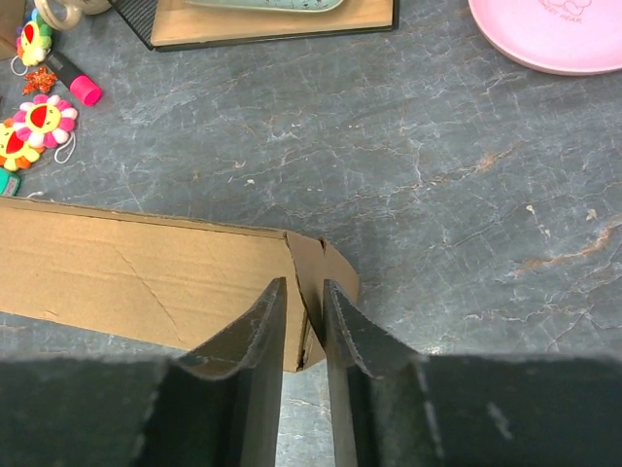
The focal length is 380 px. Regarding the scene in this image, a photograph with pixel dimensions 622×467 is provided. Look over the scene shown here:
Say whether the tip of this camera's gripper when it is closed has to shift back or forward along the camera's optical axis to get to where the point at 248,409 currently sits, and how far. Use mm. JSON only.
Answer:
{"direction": "back", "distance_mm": 100}

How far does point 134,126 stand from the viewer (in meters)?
0.447

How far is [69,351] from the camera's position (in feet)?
1.312

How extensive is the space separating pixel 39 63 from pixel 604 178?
66.5 cm

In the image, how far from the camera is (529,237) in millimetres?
328

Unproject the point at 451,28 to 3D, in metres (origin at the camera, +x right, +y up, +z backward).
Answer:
(0.146, 0.212, -0.388)

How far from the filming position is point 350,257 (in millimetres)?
358

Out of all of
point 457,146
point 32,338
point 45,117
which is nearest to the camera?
point 457,146

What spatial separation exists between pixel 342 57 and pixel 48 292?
34.9cm

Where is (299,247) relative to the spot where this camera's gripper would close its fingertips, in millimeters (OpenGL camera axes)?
(-3, 15, -28)

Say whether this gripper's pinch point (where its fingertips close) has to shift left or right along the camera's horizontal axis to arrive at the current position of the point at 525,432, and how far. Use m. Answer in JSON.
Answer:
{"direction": "right", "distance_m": 0.019}

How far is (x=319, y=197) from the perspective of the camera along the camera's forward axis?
37.8 cm

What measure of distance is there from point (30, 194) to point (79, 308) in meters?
0.351

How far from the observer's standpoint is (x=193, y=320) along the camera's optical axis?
0.603ft

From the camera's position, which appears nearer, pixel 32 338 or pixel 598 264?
pixel 598 264

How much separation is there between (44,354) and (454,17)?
56.3cm

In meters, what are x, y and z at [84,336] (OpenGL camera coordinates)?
(-0.240, -0.108, -0.400)

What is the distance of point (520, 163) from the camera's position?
0.343 meters

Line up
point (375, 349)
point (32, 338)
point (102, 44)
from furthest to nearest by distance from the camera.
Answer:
point (102, 44) → point (32, 338) → point (375, 349)

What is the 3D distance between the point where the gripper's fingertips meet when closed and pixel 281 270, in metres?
0.030

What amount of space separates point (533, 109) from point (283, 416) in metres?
0.364

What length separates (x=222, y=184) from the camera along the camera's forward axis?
405 mm

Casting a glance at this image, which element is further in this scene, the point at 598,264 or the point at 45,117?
the point at 45,117

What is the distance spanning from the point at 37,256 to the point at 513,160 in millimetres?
375

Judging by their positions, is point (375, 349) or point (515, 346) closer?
point (375, 349)

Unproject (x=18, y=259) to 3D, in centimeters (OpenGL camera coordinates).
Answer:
(-16.7, -1.4, -21.6)

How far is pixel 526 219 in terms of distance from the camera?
33.2 centimetres
